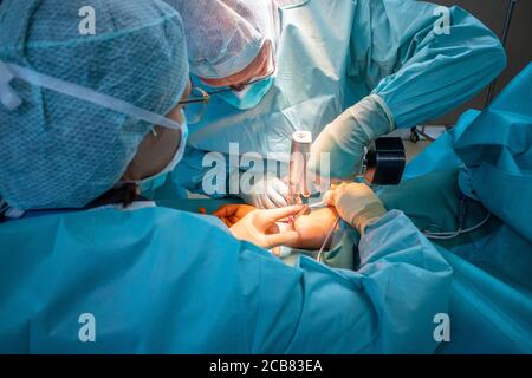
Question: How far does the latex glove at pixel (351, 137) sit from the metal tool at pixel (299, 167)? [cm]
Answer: 12.5 cm or so.

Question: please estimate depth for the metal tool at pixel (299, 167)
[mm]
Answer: Looks like 885 mm.

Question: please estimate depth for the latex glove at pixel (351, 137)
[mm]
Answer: I'd say 950 mm.

